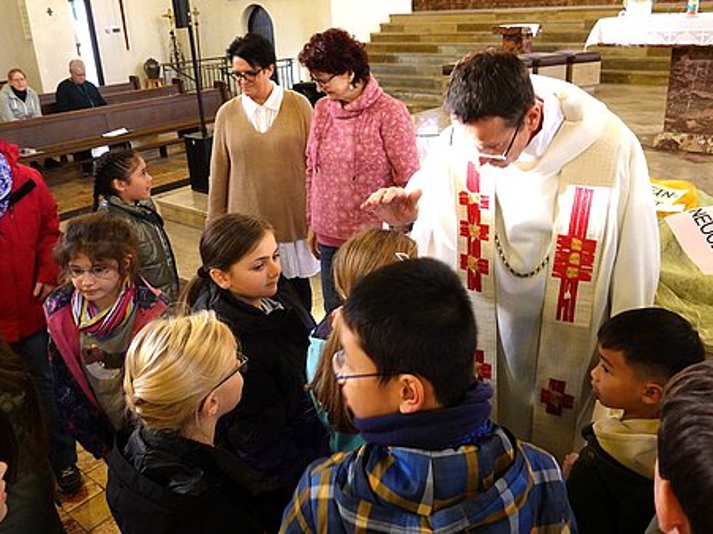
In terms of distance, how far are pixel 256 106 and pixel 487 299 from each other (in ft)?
4.75

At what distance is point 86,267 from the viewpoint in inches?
77.8

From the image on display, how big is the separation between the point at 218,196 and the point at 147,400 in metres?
1.88

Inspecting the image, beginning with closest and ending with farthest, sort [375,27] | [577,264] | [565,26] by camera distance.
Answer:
[577,264] < [565,26] < [375,27]

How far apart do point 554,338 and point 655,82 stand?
7.91 meters

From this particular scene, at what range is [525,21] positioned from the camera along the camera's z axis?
10.7 meters

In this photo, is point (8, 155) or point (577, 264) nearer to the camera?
point (577, 264)

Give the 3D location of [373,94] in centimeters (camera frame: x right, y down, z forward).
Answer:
(7, -68, 258)

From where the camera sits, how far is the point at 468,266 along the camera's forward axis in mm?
2080

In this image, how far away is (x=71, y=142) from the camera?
316 inches

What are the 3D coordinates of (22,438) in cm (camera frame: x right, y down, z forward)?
(-84, 43, 169)

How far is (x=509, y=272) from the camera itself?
2028 millimetres

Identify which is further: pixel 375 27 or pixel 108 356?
pixel 375 27

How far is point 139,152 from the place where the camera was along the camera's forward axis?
9.85m

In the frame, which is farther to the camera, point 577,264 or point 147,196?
point 147,196

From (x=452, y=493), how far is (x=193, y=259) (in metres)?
3.94

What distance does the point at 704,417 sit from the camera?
77 centimetres

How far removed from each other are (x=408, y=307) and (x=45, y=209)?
2.11m

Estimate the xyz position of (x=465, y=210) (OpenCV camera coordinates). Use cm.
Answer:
(34, -18, 205)

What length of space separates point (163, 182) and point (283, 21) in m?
6.27

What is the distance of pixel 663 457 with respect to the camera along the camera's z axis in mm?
814

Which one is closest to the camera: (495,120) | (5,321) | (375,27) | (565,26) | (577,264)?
(495,120)

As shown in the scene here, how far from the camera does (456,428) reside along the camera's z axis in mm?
960
